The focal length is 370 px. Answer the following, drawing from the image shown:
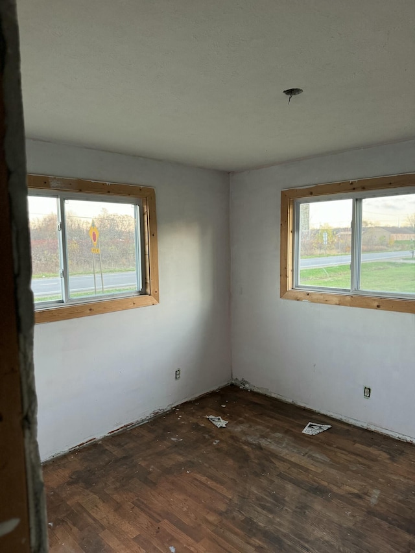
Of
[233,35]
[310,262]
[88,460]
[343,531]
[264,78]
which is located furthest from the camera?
[310,262]

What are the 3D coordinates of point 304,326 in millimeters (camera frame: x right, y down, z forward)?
(1013, 522, 3914)

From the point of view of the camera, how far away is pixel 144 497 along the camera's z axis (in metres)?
2.60

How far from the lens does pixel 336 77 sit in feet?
6.13

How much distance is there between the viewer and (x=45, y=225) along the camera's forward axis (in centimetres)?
302

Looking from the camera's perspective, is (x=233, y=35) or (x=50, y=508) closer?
(x=233, y=35)

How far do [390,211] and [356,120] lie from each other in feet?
3.45

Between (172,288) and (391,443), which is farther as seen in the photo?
(172,288)

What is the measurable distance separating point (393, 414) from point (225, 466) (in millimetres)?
1582

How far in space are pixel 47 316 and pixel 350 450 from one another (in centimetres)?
273

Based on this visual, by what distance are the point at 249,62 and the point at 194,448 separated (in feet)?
9.48

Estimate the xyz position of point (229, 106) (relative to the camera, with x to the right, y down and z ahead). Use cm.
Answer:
(13, -102, 226)

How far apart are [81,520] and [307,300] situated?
2694 millimetres

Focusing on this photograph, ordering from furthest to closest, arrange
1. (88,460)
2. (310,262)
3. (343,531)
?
(310,262) → (88,460) → (343,531)

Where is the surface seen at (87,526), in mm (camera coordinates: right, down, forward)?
(-747, 1564, 2340)

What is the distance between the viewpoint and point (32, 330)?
0.60 meters

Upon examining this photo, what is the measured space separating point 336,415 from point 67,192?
3.27 meters

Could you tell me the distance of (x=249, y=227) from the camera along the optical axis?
434cm

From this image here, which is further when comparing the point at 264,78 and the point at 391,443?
the point at 391,443

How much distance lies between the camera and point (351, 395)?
11.8 ft

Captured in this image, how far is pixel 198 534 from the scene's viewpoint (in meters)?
2.26

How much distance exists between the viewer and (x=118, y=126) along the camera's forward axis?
2604 mm

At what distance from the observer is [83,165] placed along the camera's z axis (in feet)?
10.5
